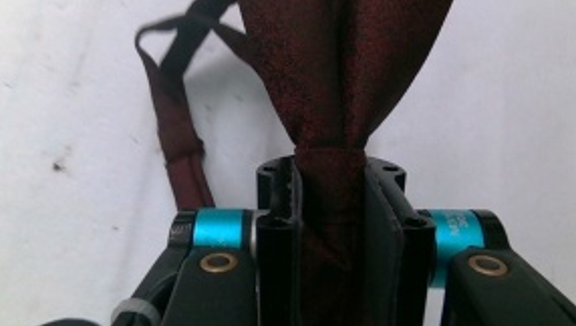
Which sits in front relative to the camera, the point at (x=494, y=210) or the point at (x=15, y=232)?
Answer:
the point at (x=494, y=210)
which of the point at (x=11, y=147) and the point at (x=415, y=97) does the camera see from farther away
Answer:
the point at (x=11, y=147)
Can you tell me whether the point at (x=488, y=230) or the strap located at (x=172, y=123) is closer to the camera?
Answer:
the point at (x=488, y=230)
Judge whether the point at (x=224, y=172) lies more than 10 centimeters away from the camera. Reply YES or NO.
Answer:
YES
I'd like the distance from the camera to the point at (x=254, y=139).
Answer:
18.2 centimeters
